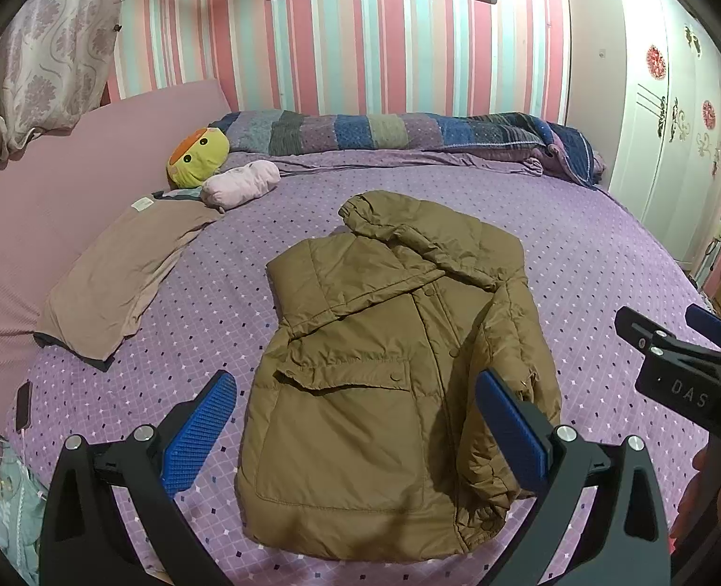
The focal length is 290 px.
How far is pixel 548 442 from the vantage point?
64 millimetres

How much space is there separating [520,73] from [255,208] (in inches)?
71.94

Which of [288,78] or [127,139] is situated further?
[288,78]

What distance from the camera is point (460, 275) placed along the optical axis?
589 millimetres

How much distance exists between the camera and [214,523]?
10.38 inches

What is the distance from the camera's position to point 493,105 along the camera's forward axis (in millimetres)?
1467

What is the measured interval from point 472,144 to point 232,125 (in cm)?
122.4

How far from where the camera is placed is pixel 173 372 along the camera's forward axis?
1.486 feet

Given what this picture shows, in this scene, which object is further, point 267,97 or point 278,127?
point 267,97

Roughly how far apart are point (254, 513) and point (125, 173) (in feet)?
4.03

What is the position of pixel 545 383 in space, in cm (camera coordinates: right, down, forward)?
(22.1, 10.7, 28.5)

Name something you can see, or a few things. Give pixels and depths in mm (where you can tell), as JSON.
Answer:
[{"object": "pink headboard", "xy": [33, 202]}, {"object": "brown folded garment", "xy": [118, 273], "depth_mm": 604}, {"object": "pink plush", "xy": [240, 179], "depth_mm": 966}, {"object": "purple dotted bed", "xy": [589, 282], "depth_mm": 614}, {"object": "striped quilt", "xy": [400, 132], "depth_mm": 1216}, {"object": "brown hooded puffer jacket", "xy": [377, 376], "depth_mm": 408}]

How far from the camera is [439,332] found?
1.604ft

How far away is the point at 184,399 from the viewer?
1.344ft

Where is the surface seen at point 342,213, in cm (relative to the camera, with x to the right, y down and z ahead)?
(-4.3, -19.5, 69.9)

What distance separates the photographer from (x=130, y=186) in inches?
33.23

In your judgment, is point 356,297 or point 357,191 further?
point 357,191

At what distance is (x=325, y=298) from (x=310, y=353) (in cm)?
11.5
